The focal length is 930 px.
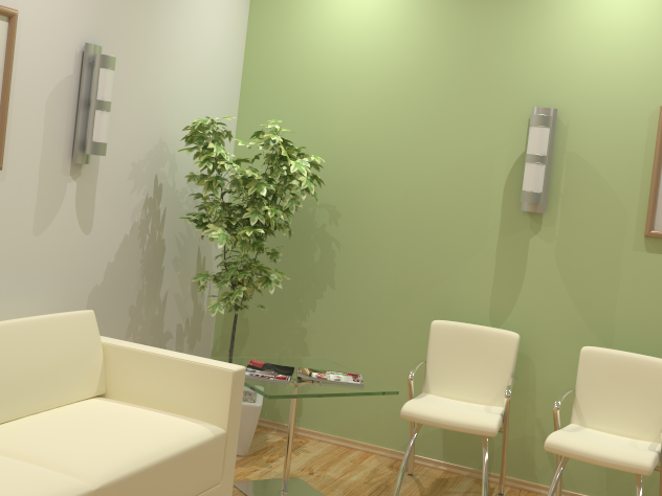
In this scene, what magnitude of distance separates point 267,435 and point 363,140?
188 cm

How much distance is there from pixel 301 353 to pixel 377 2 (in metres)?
2.18

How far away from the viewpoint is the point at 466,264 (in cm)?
536

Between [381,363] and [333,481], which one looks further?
[381,363]

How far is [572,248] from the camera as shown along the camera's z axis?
16.8ft

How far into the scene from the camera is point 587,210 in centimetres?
509

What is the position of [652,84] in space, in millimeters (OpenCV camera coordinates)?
(1701, -870, 4944)

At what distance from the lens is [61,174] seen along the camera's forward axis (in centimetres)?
437

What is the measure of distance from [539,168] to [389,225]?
965 mm

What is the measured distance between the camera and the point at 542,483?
5.24 m

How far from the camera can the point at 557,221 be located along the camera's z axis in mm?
5154

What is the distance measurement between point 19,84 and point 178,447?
1727 millimetres

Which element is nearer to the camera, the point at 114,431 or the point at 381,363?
the point at 114,431

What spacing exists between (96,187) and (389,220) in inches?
69.6

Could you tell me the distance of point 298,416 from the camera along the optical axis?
579 centimetres

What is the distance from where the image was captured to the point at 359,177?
559 centimetres

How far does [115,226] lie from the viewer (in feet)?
15.9

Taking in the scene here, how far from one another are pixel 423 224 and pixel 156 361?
1.95 metres

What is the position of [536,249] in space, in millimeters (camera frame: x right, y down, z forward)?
(1142, 7, 5204)

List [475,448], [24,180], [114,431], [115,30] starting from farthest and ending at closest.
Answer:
[475,448] > [115,30] > [24,180] > [114,431]

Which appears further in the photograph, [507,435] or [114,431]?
[507,435]

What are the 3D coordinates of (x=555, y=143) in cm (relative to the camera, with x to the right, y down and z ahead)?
(124, -58, 515)

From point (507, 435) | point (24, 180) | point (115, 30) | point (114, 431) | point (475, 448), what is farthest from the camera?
point (475, 448)
